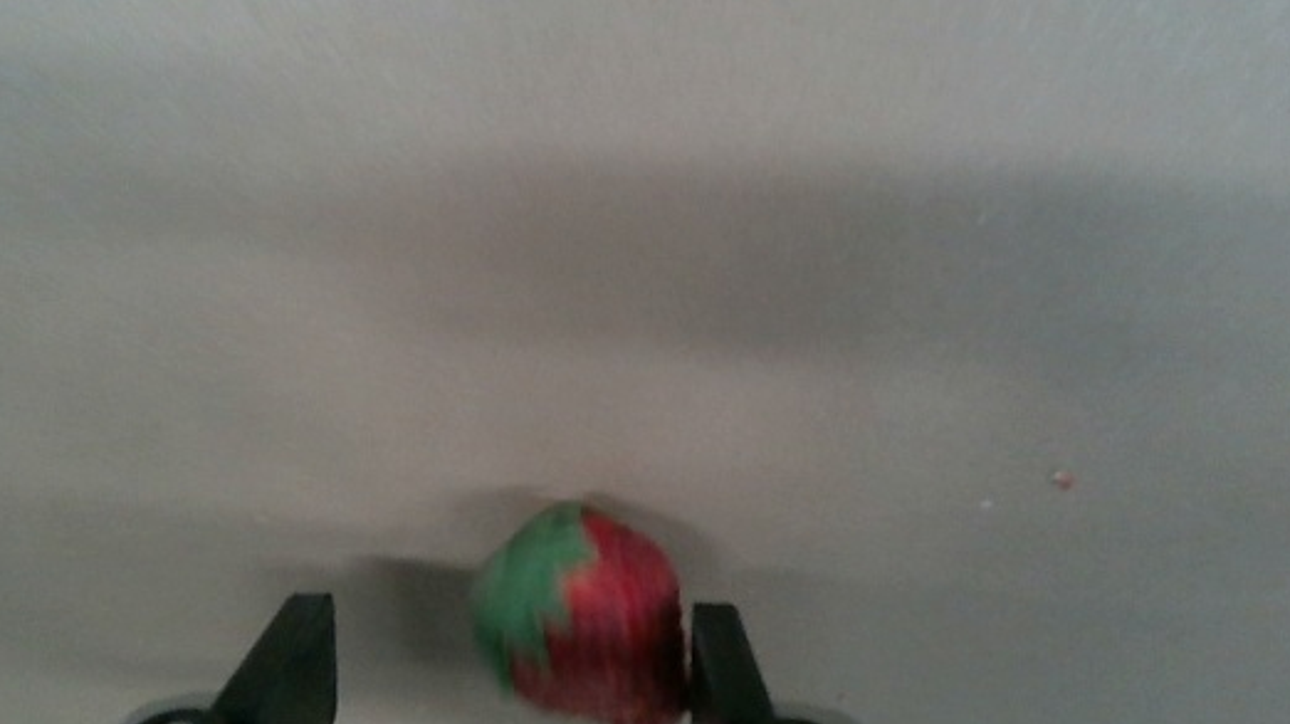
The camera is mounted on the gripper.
To grasp the red strawberry at [577, 601], the gripper must open about 3.2 centimetres.
In this image, the depth of the red strawberry at [577, 601] is roughly 14.3 centimetres.
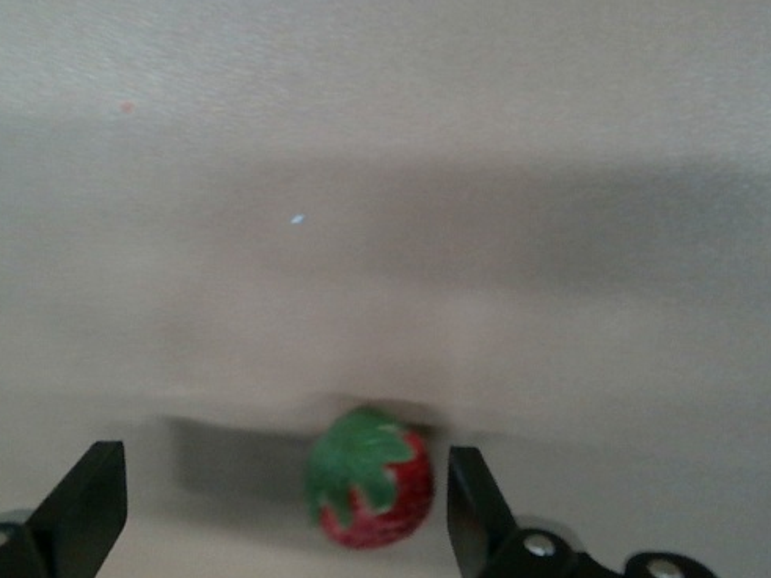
In this image, the depth of the red strawberry at [368, 486] is roughly 13.8 centimetres.
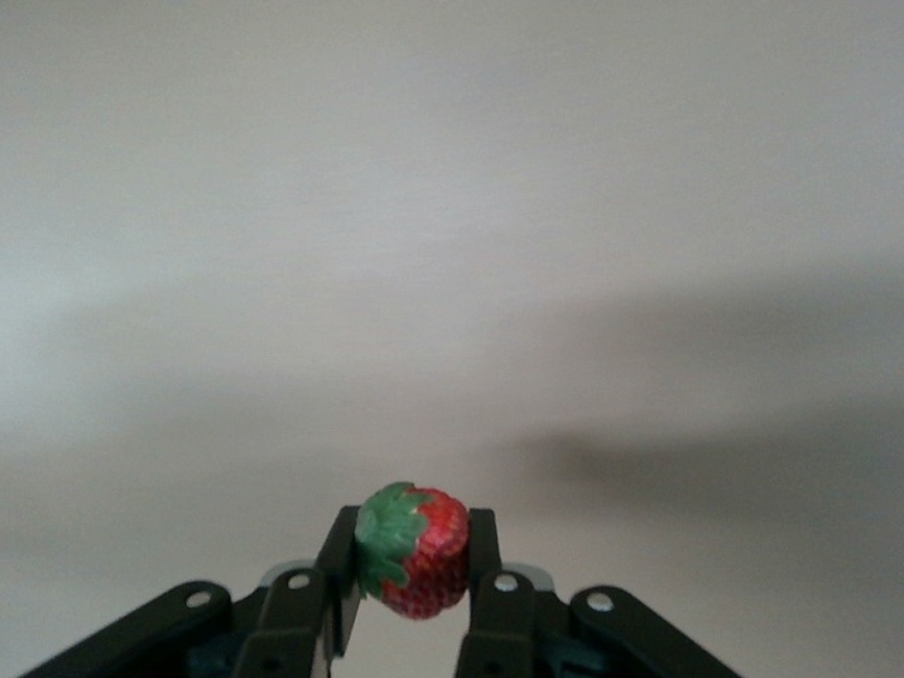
In this image, the depth of the red strawberry at [413, 528] is roughly 13.3 centimetres.
